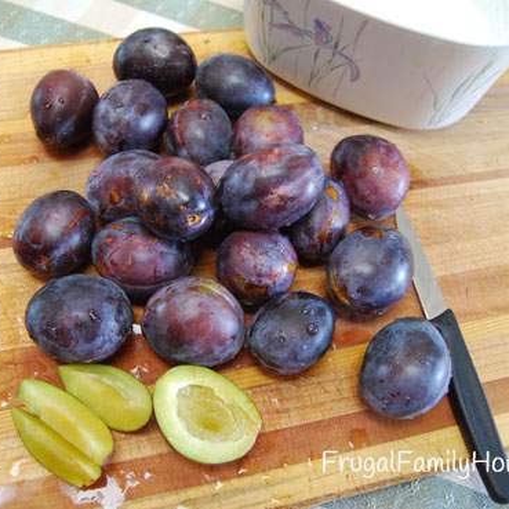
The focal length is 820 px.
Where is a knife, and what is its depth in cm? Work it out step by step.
Pixel: (461, 375)
Endpoints: (400, 207), (508, 502)
Span in pixels = sqrt((508 - 400)^2 + (502 - 207)^2) = 314 px
Physical span: about 16.8 cm
Depth = focal length * physical span / span in pixels = 820 * 16.8 / 314 = 43.9 cm
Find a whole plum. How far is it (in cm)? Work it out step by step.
Pixel: (79, 319)
Endpoints: (26, 317), (133, 319)
Span in pixels = sqrt((133 - 26)^2 + (319 - 317)^2) = 107 px
Physical span: about 5.4 cm
Depth = focal length * physical span / span in pixels = 820 * 5.4 / 107 = 41.4 cm
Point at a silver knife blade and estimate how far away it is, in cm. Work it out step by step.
Pixel: (421, 269)
Endpoints: (400, 206), (437, 315)
Span in pixels = sqrt((437 - 400)^2 + (315 - 206)^2) = 115 px
Physical span: about 6.6 cm
Depth = focal length * physical span / span in pixels = 820 * 6.6 / 115 = 47.1 cm
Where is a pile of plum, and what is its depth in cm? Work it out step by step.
Pixel: (224, 207)
Endpoints: (37, 133), (443, 344)
Span in pixels = sqrt((443 - 37)^2 + (344 - 133)^2) = 458 px
Physical span: about 24.5 cm
Depth = focal length * physical span / span in pixels = 820 * 24.5 / 458 = 43.9 cm
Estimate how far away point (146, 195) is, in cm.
42.2
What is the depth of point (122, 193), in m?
0.459
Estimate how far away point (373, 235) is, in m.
0.445
